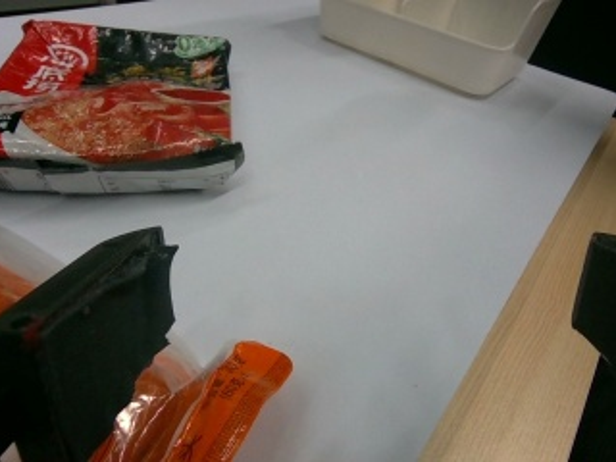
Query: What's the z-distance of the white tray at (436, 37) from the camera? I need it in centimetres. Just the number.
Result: 39
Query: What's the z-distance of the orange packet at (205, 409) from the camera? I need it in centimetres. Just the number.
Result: 13
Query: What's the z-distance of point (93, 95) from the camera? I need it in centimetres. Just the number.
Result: 24
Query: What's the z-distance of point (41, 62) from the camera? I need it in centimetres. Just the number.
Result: 30
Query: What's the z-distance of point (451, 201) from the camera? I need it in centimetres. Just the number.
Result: 27
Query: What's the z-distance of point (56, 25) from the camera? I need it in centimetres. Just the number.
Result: 33
